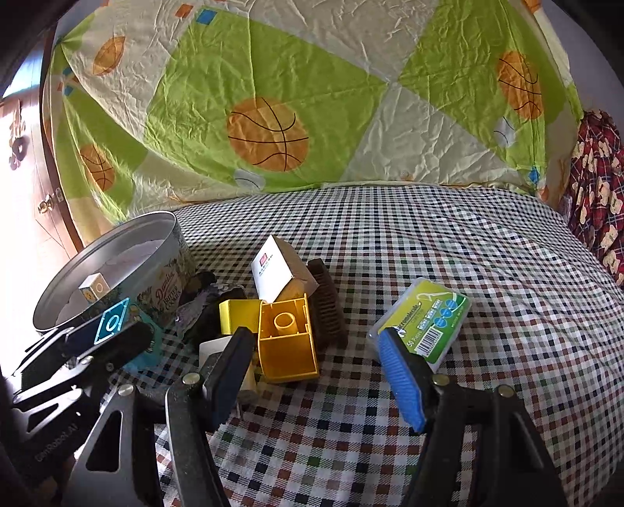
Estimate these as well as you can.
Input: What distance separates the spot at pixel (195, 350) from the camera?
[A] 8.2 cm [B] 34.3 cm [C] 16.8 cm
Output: [C]
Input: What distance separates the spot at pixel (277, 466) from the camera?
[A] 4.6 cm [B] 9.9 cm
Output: [B]
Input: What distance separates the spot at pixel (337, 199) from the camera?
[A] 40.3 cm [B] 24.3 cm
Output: [A]
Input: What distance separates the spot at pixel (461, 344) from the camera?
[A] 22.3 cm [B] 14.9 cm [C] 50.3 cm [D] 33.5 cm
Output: [B]
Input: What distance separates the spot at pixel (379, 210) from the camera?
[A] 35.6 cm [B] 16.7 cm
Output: [A]
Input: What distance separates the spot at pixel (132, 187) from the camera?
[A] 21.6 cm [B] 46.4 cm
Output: [B]
